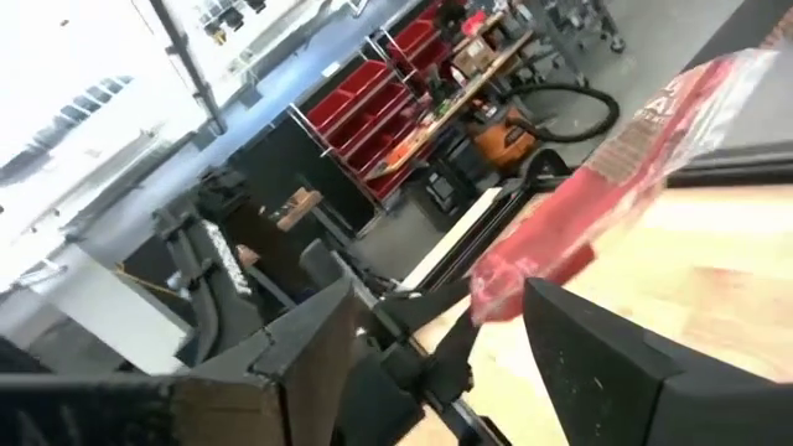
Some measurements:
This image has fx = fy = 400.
Measured in the wrist cam image, the popcorn bag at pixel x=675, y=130's vertical distance from the end effector's aim line is 41 millimeters up.
The gripper's remaining advance to be level with the popcorn bag is 21 millimeters.
From the hand's current position, the popcorn bag is to the right.
